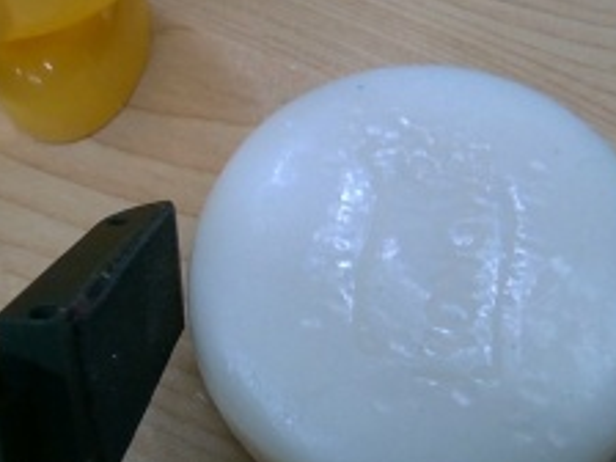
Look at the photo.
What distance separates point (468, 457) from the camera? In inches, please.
Estimated at 2.5 in.
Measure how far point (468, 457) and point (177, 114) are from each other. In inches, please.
roughly 3.8 in
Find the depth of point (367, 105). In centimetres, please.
Close to 8.4 cm.
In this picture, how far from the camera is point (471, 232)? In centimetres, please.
It's roughly 7.4 cm from the lens.
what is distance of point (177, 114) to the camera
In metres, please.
Its depth is about 0.133 m.
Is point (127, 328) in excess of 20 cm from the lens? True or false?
false
